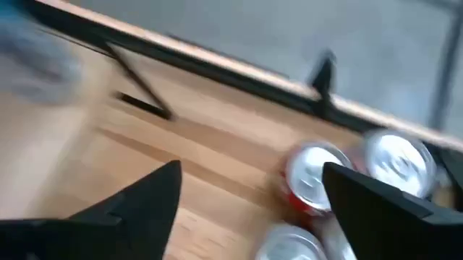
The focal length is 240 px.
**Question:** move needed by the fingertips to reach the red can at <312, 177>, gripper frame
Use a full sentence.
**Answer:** I can touch the red can at <312, 177> with my fingertips by moving 53 mm right, 51 mm down and 74 mm forward.

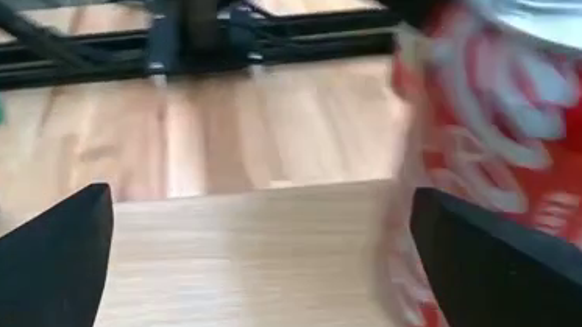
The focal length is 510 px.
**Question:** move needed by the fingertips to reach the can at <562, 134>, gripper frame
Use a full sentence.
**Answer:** I can touch the can at <562, 134> with my fingertips by moving 59 mm right, 15 mm up and 1 mm forward.

